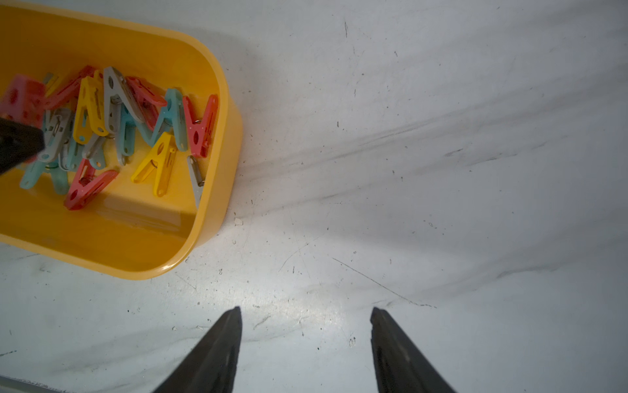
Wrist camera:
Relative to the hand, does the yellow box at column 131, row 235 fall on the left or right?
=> left
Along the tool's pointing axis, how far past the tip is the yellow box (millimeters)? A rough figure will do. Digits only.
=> 106
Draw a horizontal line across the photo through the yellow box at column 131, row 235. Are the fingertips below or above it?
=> below
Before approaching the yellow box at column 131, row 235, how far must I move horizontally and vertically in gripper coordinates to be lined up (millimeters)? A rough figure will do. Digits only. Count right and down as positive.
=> [-166, 35]
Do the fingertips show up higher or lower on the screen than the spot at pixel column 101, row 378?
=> higher
